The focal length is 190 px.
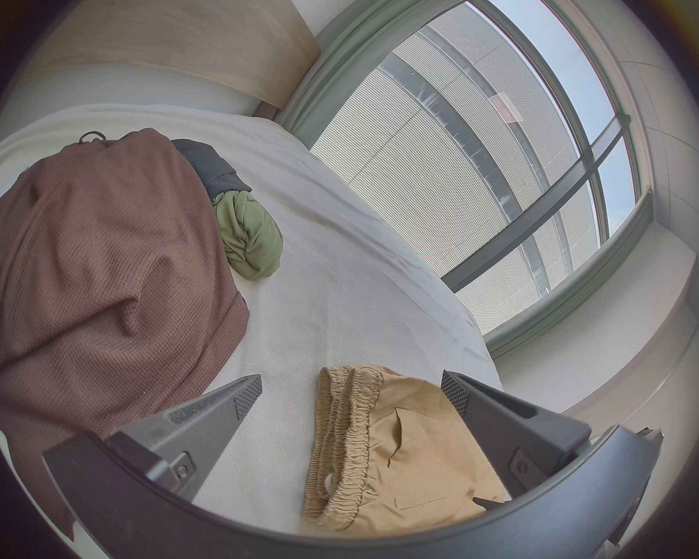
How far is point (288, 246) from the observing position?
306 mm

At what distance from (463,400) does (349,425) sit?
0.120 metres

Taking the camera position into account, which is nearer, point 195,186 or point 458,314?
point 195,186

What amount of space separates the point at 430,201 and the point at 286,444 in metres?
1.326

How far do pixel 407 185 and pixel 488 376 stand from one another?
3.771ft

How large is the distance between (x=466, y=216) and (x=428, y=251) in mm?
372

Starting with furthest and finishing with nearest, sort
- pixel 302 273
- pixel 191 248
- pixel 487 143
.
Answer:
pixel 487 143 > pixel 302 273 > pixel 191 248

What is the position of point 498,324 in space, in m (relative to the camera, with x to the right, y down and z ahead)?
(1.390, 0.414, 1.500)

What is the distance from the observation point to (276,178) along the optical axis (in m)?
0.412

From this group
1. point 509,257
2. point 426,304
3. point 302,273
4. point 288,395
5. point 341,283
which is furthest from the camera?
point 509,257

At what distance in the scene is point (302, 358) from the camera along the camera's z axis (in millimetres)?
205

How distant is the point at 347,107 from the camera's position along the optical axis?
86.2 cm

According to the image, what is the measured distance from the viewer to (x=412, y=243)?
1318 millimetres

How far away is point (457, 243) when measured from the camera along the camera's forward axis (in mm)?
1284

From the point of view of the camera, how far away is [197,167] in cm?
17.9

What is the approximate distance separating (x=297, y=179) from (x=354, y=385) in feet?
1.761

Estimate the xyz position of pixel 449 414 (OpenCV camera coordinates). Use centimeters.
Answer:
(17.0, 22.9, 26.3)

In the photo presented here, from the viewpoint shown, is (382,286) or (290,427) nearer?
(290,427)

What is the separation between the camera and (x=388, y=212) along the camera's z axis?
1205 mm

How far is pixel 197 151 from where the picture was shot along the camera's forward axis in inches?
7.38

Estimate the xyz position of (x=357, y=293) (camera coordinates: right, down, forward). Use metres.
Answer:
(0.015, 0.027, 0.364)

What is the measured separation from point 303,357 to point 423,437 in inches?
8.03

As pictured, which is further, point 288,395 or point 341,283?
point 341,283
